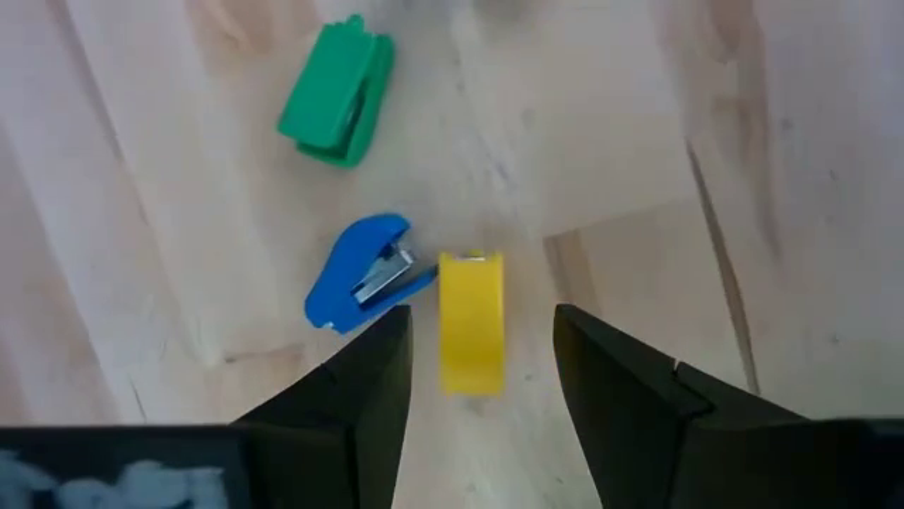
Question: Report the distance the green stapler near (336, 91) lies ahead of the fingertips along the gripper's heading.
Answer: 33 millimetres

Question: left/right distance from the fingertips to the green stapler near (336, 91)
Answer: left 40 millimetres

